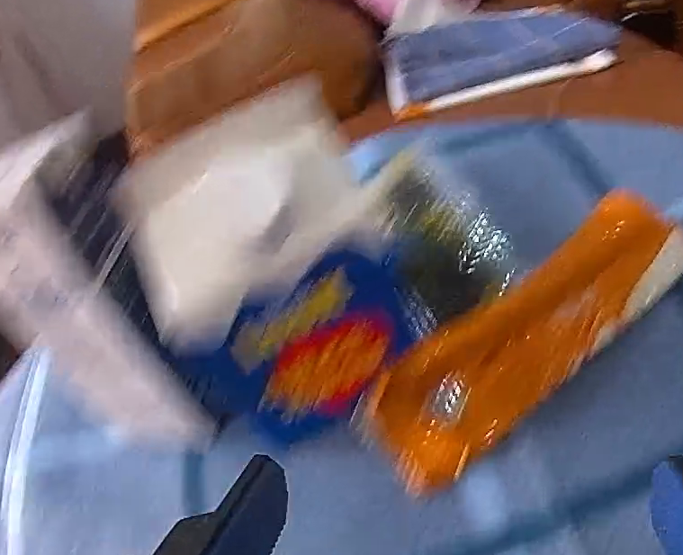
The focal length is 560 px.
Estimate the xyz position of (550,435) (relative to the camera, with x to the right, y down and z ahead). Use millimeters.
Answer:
(69, 53, 171)

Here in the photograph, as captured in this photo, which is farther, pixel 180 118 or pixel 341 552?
pixel 180 118

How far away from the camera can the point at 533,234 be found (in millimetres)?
239

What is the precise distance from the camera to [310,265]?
0.554 feet

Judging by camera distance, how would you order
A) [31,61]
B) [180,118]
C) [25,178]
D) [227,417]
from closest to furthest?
[25,178]
[227,417]
[180,118]
[31,61]

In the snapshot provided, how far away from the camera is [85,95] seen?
7.312 ft

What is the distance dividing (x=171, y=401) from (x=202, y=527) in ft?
0.401

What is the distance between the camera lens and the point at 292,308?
0.174 m

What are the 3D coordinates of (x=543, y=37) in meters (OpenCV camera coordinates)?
(0.330, -0.428, 0.863)

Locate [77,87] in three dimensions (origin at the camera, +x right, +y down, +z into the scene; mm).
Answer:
(-1214, -841, 2190)

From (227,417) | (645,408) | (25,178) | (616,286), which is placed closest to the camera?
(25,178)

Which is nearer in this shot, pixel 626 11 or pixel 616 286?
pixel 616 286

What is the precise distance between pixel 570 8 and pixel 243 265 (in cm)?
140.5

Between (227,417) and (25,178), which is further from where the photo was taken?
(227,417)

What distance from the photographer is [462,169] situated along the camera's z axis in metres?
0.284

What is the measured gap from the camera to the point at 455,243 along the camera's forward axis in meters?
0.240

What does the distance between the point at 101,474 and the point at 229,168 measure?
0.504 feet

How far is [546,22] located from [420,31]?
237 mm

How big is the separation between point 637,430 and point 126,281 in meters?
0.178

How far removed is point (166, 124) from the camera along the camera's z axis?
2.950 ft

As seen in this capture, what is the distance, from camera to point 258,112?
0.172 m

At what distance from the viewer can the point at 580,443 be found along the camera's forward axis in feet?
0.541

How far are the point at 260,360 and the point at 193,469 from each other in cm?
6.9
